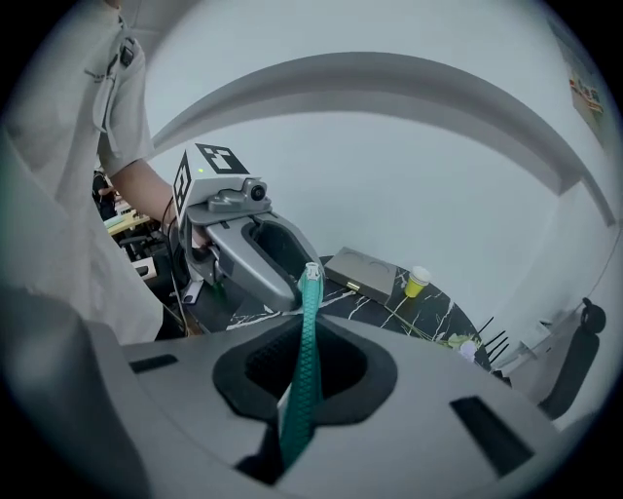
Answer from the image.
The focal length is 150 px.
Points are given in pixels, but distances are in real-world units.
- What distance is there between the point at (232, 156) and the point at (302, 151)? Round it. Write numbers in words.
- fifty-three centimetres
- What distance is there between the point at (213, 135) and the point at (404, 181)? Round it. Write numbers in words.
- one hundred thirteen centimetres
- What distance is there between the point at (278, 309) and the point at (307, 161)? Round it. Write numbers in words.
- sixty-four centimetres
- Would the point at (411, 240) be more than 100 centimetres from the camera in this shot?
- no
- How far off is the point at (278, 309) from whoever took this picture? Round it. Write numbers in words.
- ten centimetres
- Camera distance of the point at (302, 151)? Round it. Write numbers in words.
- fifty-eight centimetres
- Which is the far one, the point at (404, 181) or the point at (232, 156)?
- the point at (404, 181)
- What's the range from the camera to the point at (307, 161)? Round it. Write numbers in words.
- sixty centimetres
